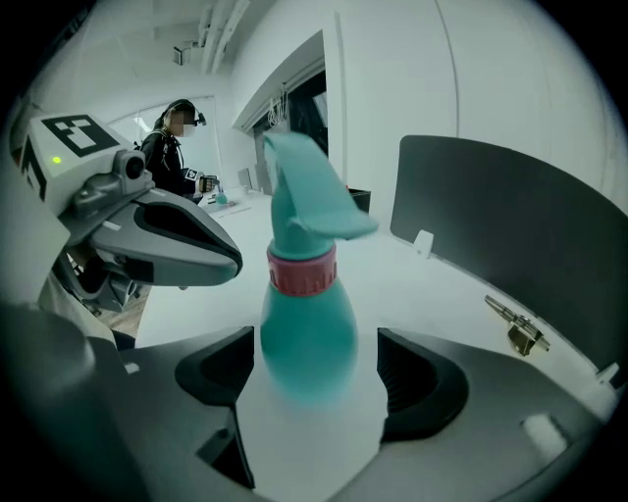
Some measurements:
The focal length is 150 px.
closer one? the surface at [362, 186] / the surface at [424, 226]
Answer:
The nearer one is the surface at [424, 226].
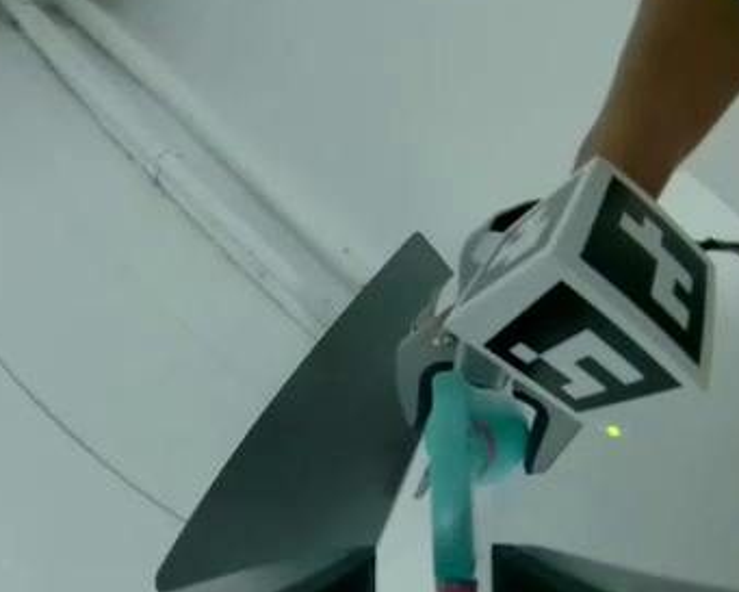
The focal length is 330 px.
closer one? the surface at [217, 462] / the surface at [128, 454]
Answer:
The nearer one is the surface at [128, 454].
